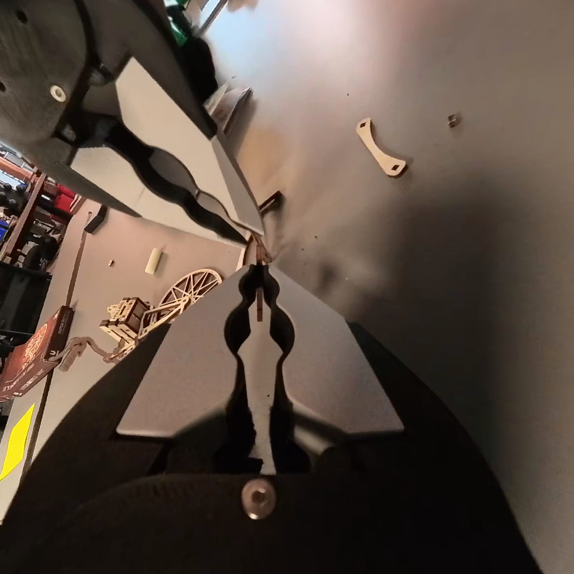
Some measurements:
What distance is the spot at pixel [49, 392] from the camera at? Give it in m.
Somewhere near 0.371 m.

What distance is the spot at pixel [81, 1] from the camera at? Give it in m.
Somewhere near 0.102 m.

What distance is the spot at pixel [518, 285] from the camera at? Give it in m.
Somewhere near 0.112 m.

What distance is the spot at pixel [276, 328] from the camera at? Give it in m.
Somewhere near 0.109 m.

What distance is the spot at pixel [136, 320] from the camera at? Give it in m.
Somewhere near 0.226 m.

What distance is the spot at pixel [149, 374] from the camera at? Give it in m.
Somewhere near 0.074 m.

